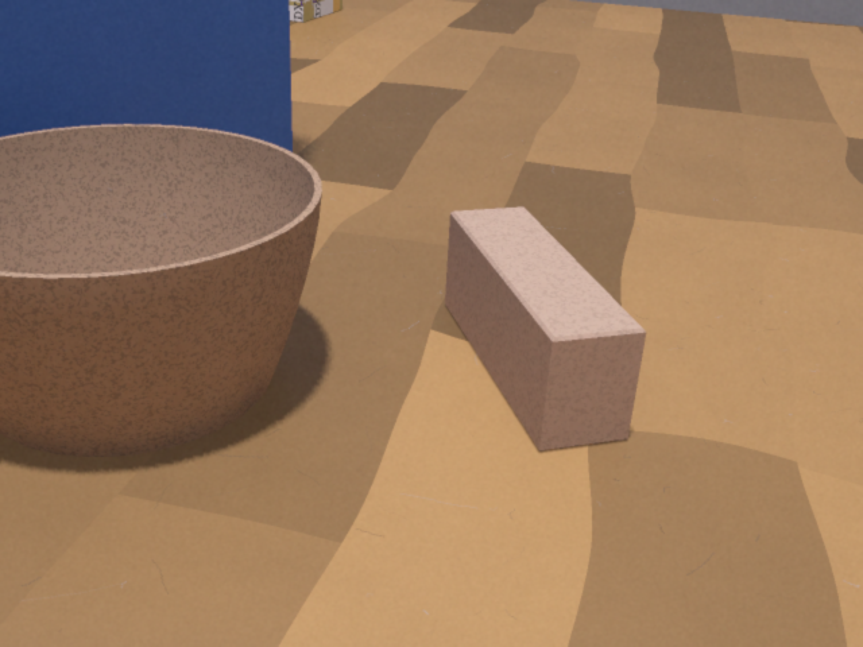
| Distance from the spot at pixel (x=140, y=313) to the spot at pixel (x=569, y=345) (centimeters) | 9.5 |
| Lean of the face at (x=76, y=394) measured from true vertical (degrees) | 17 |
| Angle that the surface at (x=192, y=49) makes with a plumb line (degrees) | 0 |
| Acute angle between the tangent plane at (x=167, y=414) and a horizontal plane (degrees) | 71 |
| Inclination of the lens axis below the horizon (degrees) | 28 |
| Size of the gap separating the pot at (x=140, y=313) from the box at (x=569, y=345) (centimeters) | 4.6 |
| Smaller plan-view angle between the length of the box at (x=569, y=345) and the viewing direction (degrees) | 17 |
